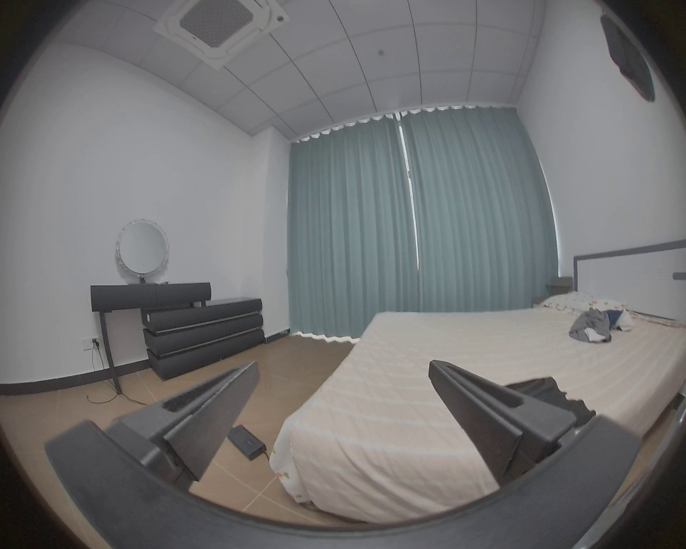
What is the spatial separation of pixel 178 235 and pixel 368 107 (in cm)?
263.9

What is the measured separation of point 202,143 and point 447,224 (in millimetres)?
2875

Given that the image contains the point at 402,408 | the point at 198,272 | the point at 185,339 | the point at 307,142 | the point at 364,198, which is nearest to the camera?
the point at 402,408

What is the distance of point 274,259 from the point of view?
2.225 meters

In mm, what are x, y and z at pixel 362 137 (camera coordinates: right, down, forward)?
(262, -1792, 2089)

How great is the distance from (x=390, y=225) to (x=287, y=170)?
1.724 m

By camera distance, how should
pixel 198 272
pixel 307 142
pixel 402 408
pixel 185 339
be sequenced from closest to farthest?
pixel 402 408 < pixel 185 339 < pixel 198 272 < pixel 307 142

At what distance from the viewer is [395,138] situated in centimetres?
192.4

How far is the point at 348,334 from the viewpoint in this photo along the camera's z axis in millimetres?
2150

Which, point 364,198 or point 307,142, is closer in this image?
point 364,198

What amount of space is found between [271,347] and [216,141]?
2.581 metres

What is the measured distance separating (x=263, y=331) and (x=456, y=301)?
214.4 centimetres

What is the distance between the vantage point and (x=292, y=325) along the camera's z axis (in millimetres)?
2426

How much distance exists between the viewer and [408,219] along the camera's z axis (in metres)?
1.898

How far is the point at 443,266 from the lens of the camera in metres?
1.767

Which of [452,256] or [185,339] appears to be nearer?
[185,339]

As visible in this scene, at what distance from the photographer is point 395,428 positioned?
326mm

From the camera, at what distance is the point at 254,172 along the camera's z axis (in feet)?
6.999

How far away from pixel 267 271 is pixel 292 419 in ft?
6.390

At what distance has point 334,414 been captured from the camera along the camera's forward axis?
1.257 ft

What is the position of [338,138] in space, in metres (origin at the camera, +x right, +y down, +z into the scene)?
(-0.054, -1.877, 2.212)

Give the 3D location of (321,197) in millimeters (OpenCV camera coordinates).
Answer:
(-268, -1000, 2286)

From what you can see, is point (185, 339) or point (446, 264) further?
point (446, 264)
